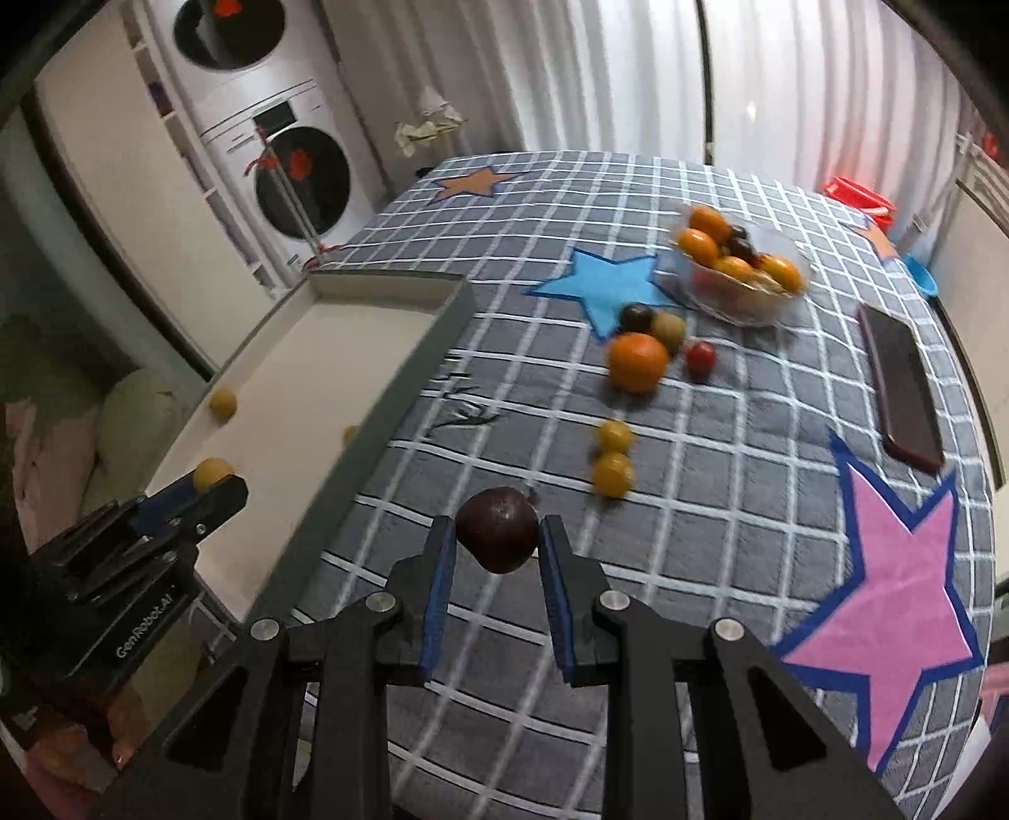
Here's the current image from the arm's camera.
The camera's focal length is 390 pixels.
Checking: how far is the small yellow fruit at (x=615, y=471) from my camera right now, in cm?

19

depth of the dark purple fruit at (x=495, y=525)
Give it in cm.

12

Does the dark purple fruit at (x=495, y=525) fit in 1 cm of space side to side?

No.

